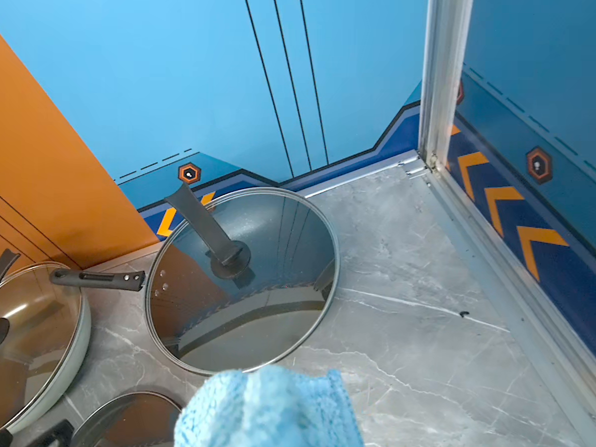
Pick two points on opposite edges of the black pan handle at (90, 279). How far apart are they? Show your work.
Real size ≈ 16.5 cm
Opposite edges: (50, 278), (143, 281)
Size in pixels = √((143 - 50)² + (281 - 278)²) = 93 px
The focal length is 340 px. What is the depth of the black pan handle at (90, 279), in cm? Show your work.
Distance = focal length · real size / size in pixels = 340 · 16.5 / 93 = 60.3 cm
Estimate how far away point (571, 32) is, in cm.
33.6
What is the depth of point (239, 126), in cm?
59.5
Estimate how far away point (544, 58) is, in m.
0.375
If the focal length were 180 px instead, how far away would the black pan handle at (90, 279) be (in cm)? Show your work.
Distance = focal length · real size / size in pixels = 180 · 16.5 / 93 = 31.9 cm
